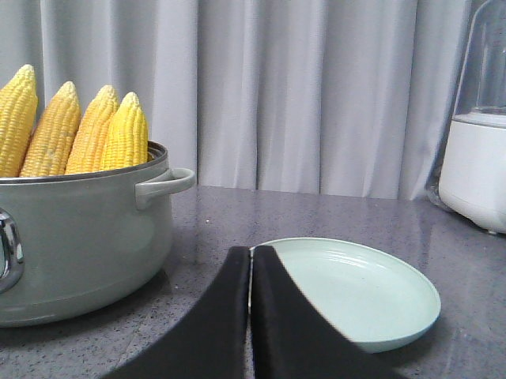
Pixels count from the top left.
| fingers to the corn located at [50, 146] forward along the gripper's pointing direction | 0.322 m |
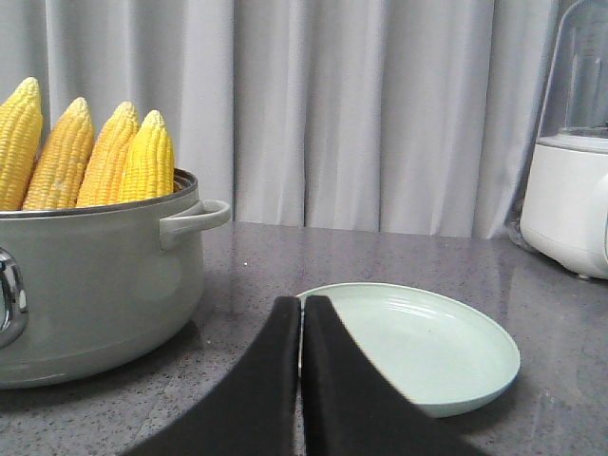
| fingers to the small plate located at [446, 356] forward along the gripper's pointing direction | 0.226 m |
